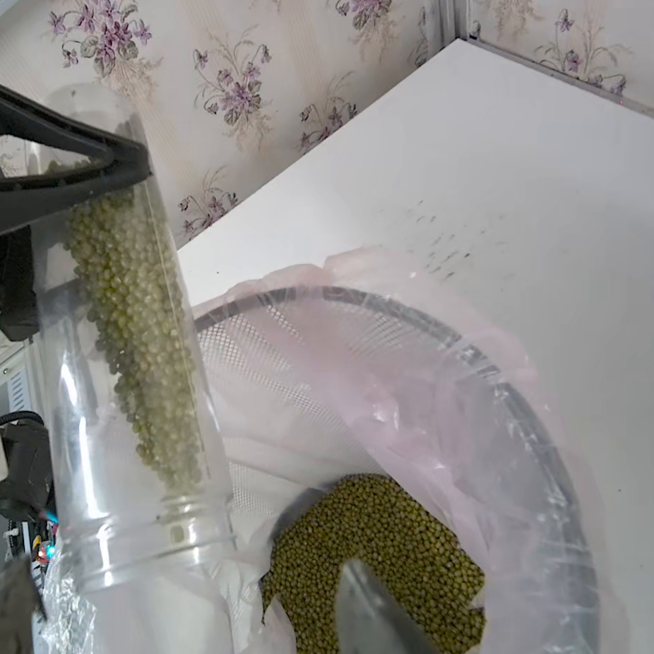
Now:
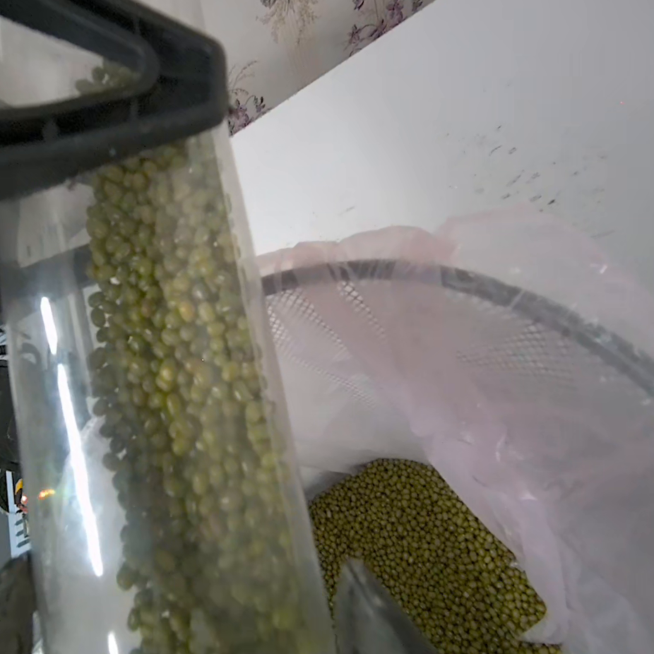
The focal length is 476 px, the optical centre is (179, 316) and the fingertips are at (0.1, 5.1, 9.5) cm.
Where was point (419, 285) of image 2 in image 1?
[310, 300]
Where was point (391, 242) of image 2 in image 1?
[294, 275]
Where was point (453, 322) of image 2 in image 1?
[337, 323]
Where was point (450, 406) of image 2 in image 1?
[359, 391]
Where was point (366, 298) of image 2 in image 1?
[286, 316]
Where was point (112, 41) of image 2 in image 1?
[92, 147]
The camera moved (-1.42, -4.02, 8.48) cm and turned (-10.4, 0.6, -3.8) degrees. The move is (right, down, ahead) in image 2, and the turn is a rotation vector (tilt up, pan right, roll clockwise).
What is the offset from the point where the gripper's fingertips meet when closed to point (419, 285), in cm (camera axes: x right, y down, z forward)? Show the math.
In image 1: (310, 300)
Lens distortion: small
With the camera's turn undone = (310, 300) rotated by (10.4, -0.6, 3.8) degrees = (311, 221)
Parallax in x = 311 − 419 = -108 px
Pixels from centre = 311 − 179 = 132 px
Depth = (focal length × move right − pixels from centre × move ahead) / parallax = (476 × (-1.42) − 132 × 8.48) / (-108) = (-675.92 − 1119.36) / (-108) = -1795.28 / (-108) = 16.6 cm
Right of the camera = (x − centre x) × depth / focal length = (419 − 179) × 16.6 / 476 = 8.4 cm
Down from the camera = (y − centre y) × depth / focal length = (285 − 316) × 16.6 / 476 = -1.1 cm
Offset = (right, down, depth) − fingertips = (8.4, -1.1, 16.6) − (0.1, 5.1, 9.5) = (8.3, -6.2, 7.1) cm
Would closing now pinch that exact spot? no
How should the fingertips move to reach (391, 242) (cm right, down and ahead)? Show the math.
In image 1: (294, 275)
Lens distortion: small
With the camera's turn undone = (294, 275) rotated by (10.4, -0.6, 3.8) degrees = (298, 194)
Parallax in x = 298 − 391 = -93 px
Pixels from centre = 298 − 179 = 119 px
Depth = (focal length × move right − pixels from centre × move ahead) / parallax = (476 × (-1.42) − 119 × 8.48) / (-93) = (-675.92 − 1009.12) / (-93) = -1685.04 / (-93) = 18.1 cm
Right of the camera ≈ 8.1 cm
Down from the camera ≈ -2.6 cm
Offset = (right, down, depth) − fingertips = (8.1, -2.6, 18.1) − (0.1, 5.1, 9.5) = (8.0, -7.7, 8.6) cm
Would closing now pinch that exact spot? no
